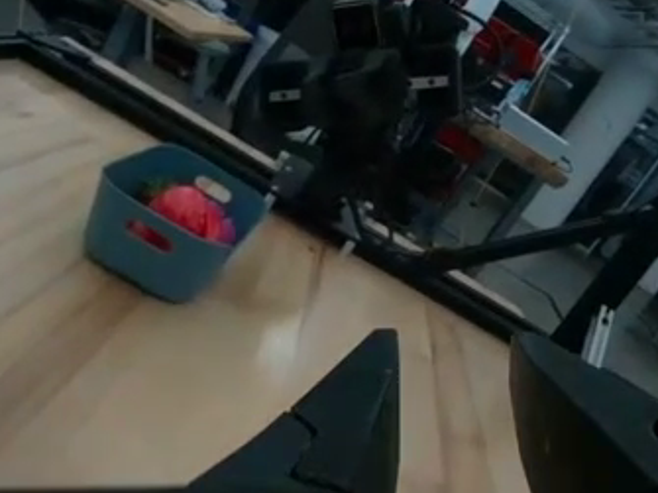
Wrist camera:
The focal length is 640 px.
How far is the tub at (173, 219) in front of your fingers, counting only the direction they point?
13.1 inches
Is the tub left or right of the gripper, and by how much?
left 6.6 inches
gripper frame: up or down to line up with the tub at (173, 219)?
down
